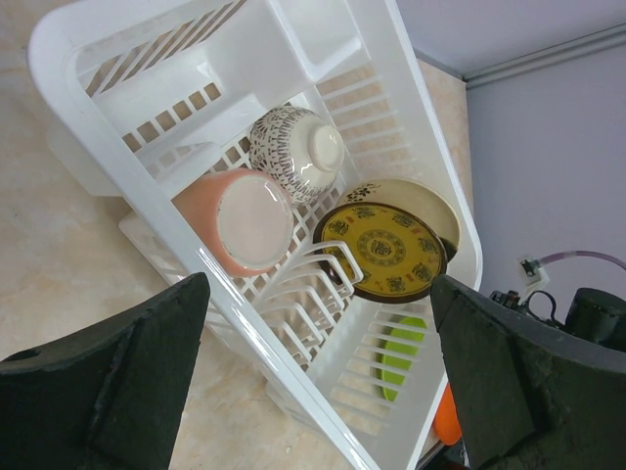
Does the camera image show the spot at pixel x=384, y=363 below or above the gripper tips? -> below
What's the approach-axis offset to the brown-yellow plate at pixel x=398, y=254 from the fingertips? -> 7.1 inches
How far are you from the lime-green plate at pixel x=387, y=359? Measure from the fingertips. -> 13.9 inches
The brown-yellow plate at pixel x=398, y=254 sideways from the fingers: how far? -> 3.5 inches to the right
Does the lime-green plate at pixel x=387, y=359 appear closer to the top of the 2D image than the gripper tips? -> no
